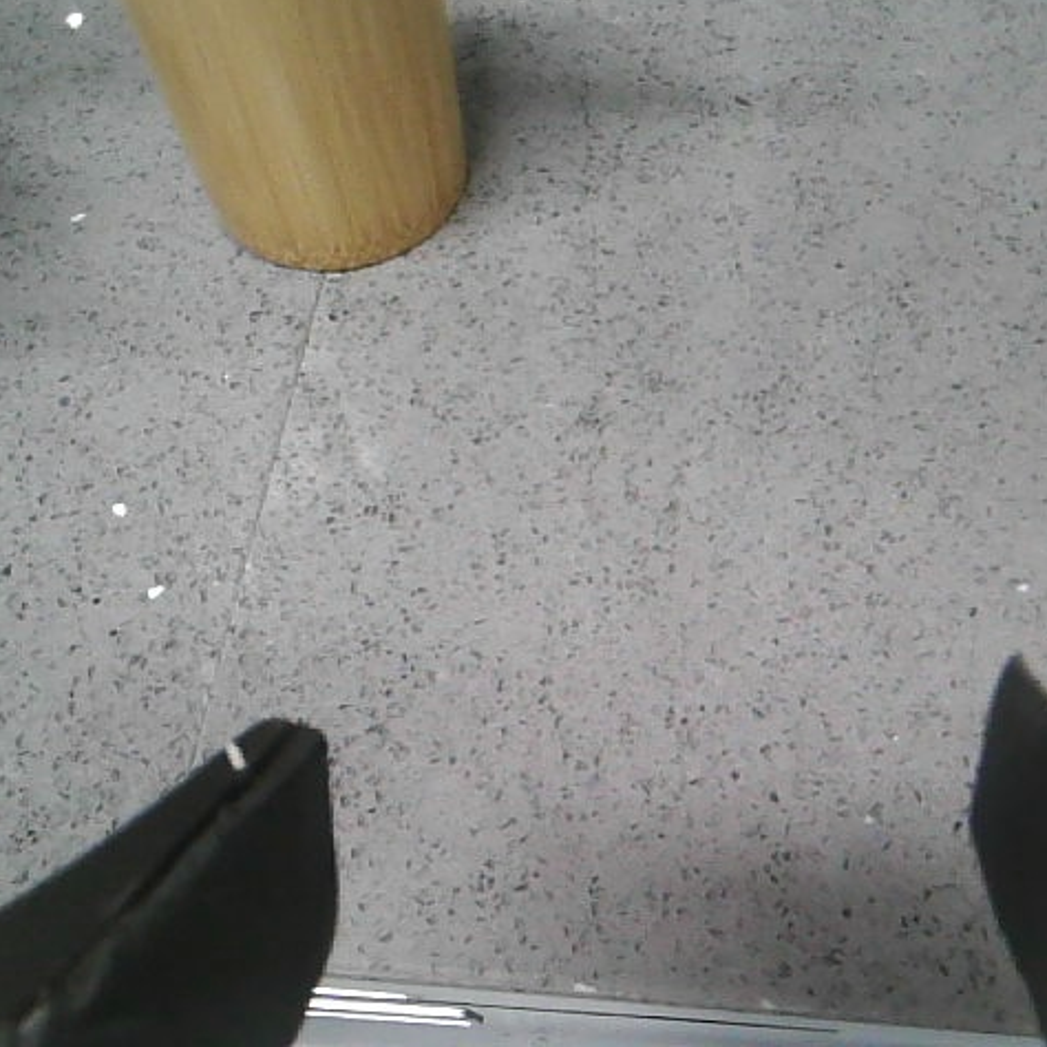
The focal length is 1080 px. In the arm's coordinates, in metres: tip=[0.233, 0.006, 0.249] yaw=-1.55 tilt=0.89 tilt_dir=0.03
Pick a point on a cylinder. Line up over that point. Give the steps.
Cylinder: pixel (312, 96)
Spot straight below the gripper: (664, 969)
Offset right in the picture ≈ -0.083 m
Offset up in the picture ≈ 0.194 m
Picture right, in the arm's axes = (cos(yaw), sin(yaw)) = (cos(-1.55), sin(-1.55)) = (0.021, -1.000)
Picture up, in the arm's axes = (-sin(yaw), cos(yaw)) = (1.000, 0.021)
Move = offset right × picture right + offset up × picture up = -0.083 × (0.021, -1.000) + 0.194 × (1.000, 0.021) = (0.192, 0.087) m
New position = tip + move = (0.233, 0.006) + (0.192, 0.087) = (0.425, 0.093) m
Distance to move = √(0.192² + 0.087²) = 0.211 m
Lined up before moving (within 0.02 m)? 0.211 ≥ 0.02, so no
